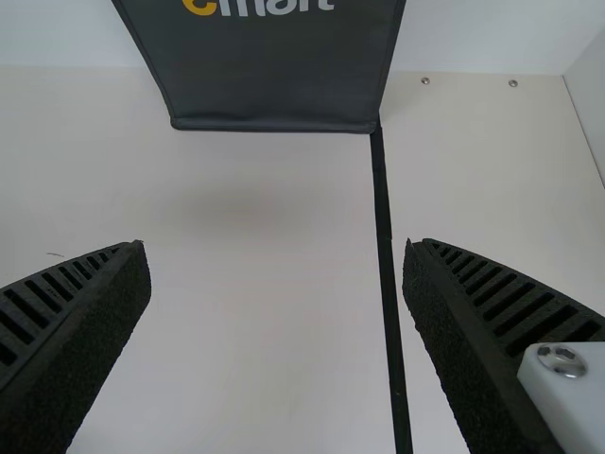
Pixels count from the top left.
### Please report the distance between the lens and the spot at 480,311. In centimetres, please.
Close to 8.1 centimetres.

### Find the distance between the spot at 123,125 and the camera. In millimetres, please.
Looks like 543 millimetres.

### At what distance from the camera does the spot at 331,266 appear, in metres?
0.455 metres, roughly.

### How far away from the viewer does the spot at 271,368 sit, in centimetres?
Approximately 40.6 centimetres.

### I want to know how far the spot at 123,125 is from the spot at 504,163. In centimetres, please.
Approximately 55.3 centimetres.

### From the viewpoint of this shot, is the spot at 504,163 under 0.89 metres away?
yes

